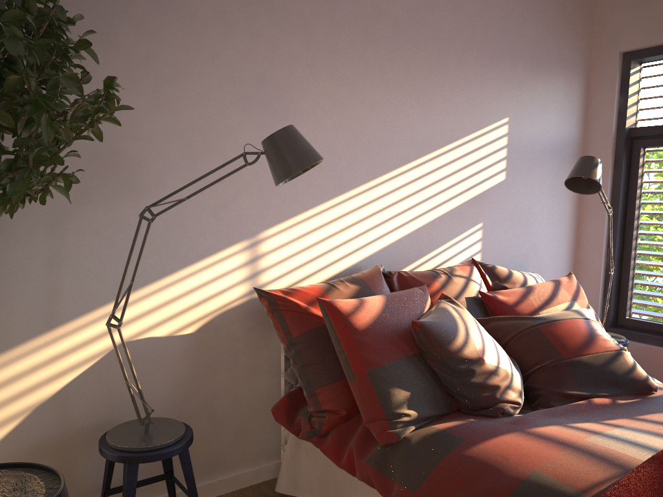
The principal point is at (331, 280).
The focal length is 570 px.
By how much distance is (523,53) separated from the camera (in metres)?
3.54

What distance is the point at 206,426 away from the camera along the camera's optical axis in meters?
2.57

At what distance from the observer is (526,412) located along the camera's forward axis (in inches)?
93.7

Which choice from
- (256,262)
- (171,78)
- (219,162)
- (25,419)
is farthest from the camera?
(256,262)

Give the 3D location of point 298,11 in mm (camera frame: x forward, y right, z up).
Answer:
(2586, -150, 1210)

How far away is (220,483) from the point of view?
263 cm

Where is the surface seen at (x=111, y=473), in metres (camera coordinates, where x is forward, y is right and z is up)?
(2.19, -0.84, -0.74)

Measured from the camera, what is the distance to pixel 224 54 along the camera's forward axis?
2.41 metres

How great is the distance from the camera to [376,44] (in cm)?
287

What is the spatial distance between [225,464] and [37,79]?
1.86 m

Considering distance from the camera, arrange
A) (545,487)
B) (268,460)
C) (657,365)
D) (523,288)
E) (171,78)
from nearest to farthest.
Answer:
(545,487), (171,78), (268,460), (523,288), (657,365)

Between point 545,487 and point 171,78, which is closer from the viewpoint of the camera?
point 545,487

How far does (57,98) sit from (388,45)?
6.72 ft

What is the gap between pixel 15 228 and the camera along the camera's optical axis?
6.66 feet

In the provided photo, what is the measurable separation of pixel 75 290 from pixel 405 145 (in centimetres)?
180

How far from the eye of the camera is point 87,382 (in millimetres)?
2241

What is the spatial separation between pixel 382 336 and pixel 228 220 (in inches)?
33.4

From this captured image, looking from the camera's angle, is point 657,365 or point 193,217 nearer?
point 193,217

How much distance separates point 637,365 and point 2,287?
259cm

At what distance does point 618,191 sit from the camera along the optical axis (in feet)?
12.9

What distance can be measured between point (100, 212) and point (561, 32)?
315 centimetres

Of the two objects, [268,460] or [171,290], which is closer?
[171,290]

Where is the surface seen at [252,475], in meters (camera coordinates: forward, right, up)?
(2.73, -0.37, -0.93)
